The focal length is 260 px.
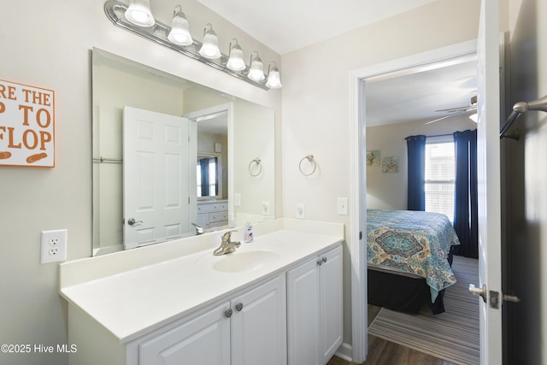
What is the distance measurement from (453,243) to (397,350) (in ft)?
7.41

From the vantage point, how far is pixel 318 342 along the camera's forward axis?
5.28 ft

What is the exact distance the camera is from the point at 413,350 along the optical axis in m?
2.00

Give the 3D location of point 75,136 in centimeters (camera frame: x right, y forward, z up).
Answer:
(-83, 111, 19)

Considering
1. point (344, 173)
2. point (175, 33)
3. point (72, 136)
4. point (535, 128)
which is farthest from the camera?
point (344, 173)

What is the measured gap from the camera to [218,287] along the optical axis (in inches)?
41.5

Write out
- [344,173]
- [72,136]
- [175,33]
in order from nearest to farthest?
[72,136], [175,33], [344,173]

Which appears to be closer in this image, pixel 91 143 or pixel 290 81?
pixel 91 143

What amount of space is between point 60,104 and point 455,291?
12.8 ft

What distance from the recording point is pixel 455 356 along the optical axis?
191 cm

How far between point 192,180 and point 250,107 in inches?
29.7

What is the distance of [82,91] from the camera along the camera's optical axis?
44.6 inches

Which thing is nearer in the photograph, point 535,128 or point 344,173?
point 535,128

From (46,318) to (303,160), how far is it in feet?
5.66

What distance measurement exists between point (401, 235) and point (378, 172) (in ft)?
10.1

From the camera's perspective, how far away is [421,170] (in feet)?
16.5

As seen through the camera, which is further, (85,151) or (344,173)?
(344,173)

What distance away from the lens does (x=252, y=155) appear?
2064mm

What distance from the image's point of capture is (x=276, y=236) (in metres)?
2.01

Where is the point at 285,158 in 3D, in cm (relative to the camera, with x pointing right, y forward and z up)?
(10, 223, 20)

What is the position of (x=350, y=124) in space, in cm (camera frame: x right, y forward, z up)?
(55, 187, 41)

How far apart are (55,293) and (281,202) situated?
5.06ft

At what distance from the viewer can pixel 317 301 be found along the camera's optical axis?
160cm
